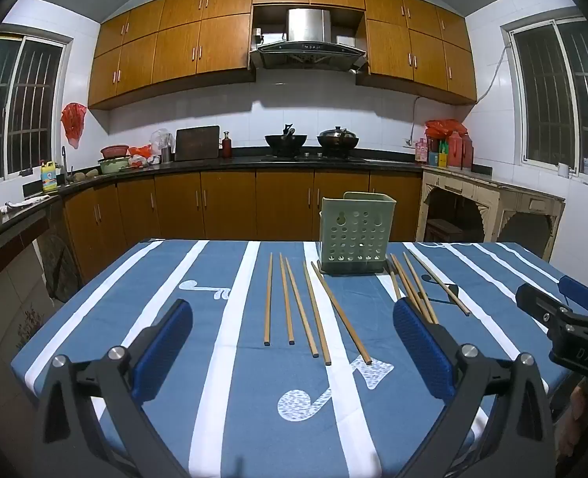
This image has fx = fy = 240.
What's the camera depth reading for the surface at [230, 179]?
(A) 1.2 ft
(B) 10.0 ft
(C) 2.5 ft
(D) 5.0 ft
(D) 5.0 ft
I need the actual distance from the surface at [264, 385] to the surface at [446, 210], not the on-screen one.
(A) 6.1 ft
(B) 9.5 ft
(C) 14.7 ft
(A) 6.1 ft
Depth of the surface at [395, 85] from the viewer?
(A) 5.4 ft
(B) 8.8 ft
(A) 5.4 ft
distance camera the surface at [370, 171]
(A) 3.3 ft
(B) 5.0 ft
(B) 5.0 ft
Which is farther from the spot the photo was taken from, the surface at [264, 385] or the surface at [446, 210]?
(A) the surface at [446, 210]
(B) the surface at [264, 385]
(A) the surface at [446, 210]
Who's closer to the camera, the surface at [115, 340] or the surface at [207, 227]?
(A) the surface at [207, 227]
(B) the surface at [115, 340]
(B) the surface at [115, 340]
